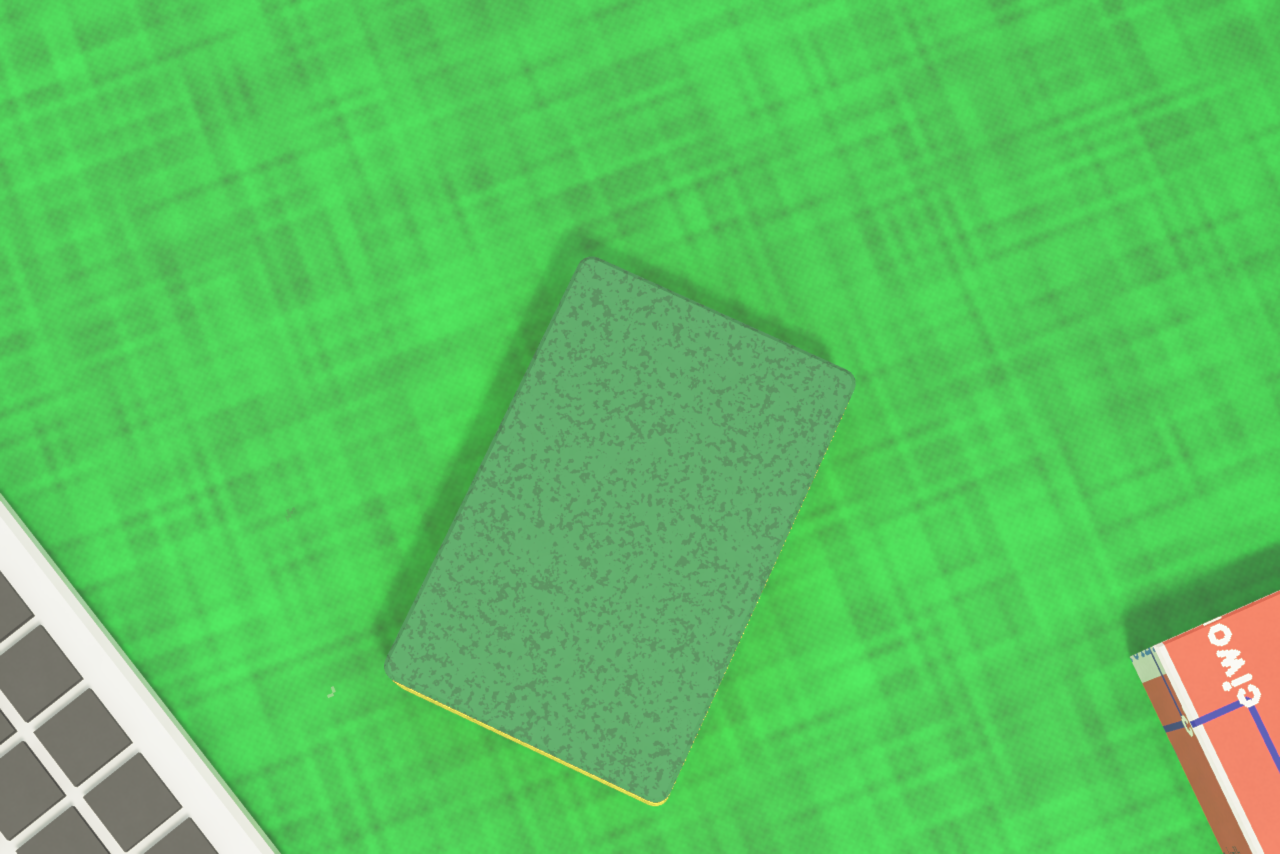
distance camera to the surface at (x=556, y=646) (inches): 19.8
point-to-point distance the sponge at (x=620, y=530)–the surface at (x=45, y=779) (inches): 5.6
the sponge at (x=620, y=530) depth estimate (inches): 20.1
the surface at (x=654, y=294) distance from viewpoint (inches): 20.5
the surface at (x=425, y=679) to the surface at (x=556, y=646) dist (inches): 1.2
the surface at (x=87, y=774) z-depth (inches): 20.0
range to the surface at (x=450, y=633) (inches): 19.9
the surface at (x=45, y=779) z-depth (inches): 20.0
